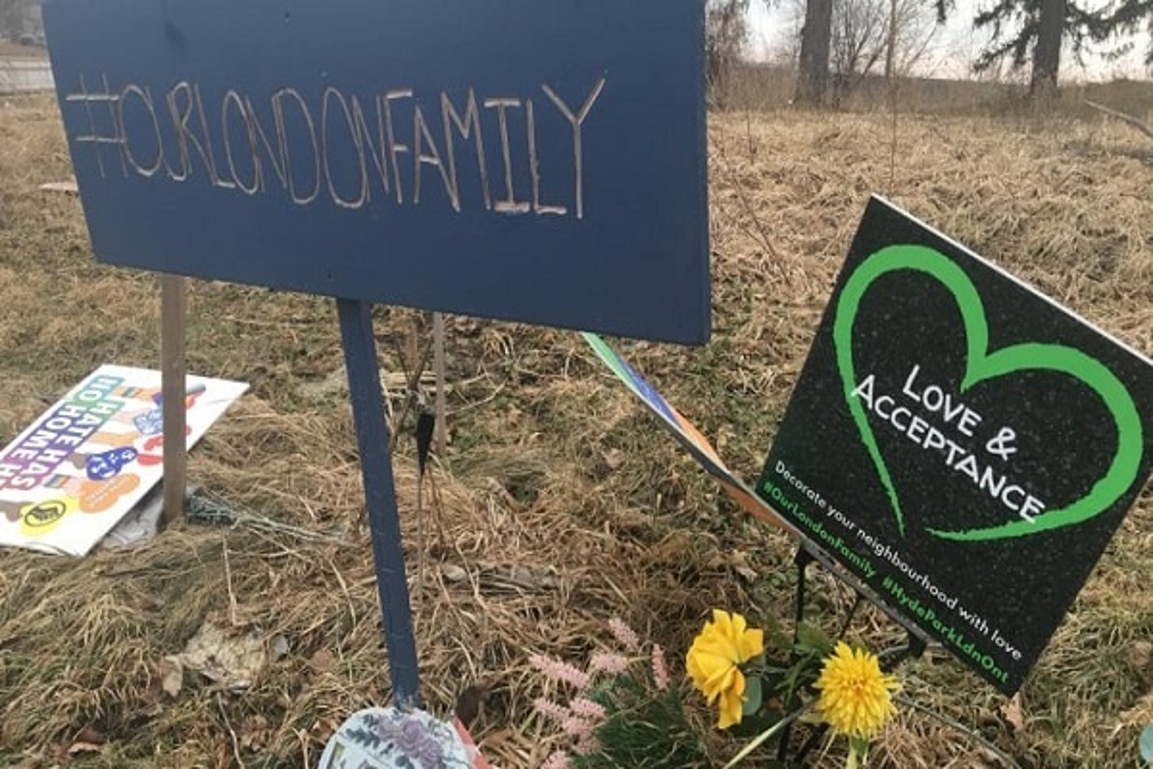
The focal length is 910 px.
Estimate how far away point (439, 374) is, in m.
2.366
